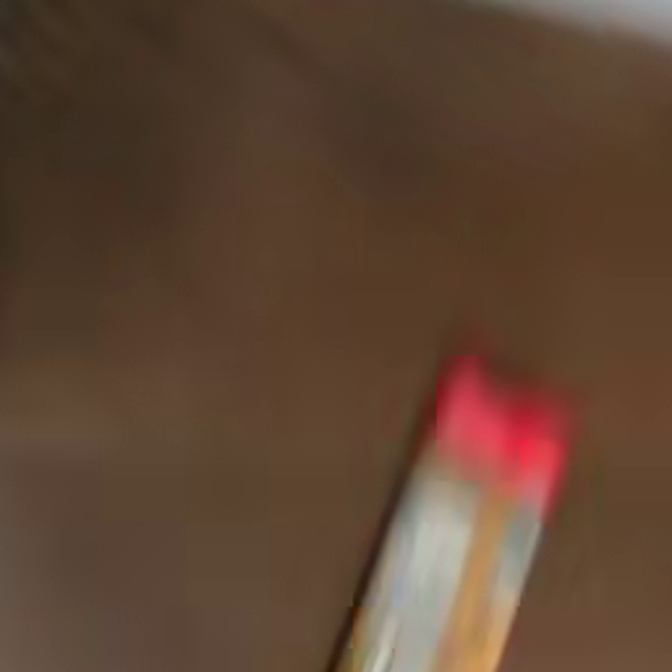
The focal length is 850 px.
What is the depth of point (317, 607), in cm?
48.0
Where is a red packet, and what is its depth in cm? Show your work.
Pixel: (466, 532)
Endpoints: (383, 528), (527, 576)
Span in pixels = sqrt((527 - 383)^2 + (576 - 528)^2) = 152 px
Real span: about 8.8 cm
Depth = focal length * real span / span in pixels = 850 * 8.8 / 152 = 49.2 cm
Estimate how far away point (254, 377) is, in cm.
50.7
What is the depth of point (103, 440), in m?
0.477
